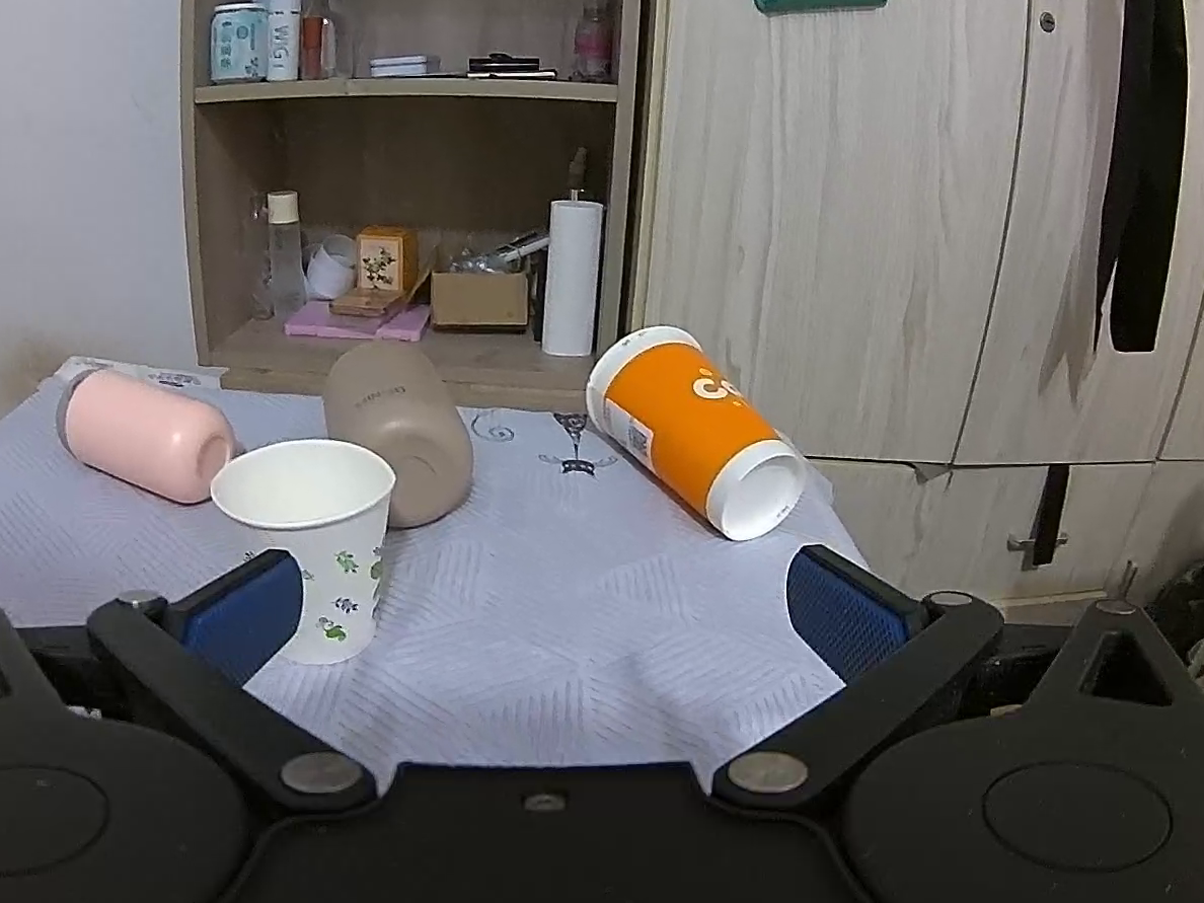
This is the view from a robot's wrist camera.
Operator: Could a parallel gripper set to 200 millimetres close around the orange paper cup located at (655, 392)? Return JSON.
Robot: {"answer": true}
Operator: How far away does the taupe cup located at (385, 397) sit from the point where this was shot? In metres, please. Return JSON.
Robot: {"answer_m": 0.384}
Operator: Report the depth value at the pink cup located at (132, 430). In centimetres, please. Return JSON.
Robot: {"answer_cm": 38.7}
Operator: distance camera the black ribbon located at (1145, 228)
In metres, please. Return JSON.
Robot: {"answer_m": 0.546}
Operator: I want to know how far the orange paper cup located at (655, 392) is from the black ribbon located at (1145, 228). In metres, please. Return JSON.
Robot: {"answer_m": 0.542}
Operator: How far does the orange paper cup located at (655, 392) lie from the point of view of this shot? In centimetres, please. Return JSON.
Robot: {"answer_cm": 44.9}
